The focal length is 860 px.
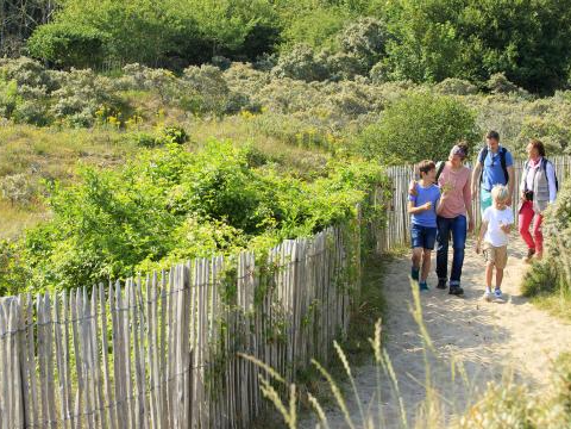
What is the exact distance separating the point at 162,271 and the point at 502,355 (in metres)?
4.02

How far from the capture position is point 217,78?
25.9m

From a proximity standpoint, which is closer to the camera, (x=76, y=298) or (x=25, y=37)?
(x=76, y=298)

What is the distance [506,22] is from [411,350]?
31.1 metres

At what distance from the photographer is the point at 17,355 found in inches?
205

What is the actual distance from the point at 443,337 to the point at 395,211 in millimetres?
4010

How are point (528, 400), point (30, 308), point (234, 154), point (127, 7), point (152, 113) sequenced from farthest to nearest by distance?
point (127, 7), point (152, 113), point (234, 154), point (30, 308), point (528, 400)

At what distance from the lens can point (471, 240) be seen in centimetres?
1335

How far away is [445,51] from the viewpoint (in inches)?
1426

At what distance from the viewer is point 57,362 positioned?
546 centimetres

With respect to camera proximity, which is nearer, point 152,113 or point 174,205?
point 174,205

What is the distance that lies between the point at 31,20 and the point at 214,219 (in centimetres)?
3206

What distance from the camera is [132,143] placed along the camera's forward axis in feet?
61.6

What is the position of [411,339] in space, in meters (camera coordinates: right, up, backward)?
(1.33, -1.32, -9.16)

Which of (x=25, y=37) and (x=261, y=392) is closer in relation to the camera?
(x=261, y=392)

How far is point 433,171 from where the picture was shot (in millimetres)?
10226

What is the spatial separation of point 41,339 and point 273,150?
46.5 feet

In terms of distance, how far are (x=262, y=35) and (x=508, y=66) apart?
1149 centimetres

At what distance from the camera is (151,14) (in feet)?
114

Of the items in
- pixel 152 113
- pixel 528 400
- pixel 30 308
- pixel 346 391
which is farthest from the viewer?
pixel 152 113

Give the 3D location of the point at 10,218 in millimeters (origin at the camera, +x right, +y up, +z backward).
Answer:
(-4337, -66, -13407)

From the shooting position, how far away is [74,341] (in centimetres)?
551

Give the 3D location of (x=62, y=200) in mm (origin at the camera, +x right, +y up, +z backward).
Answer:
(-2199, 135, -8411)
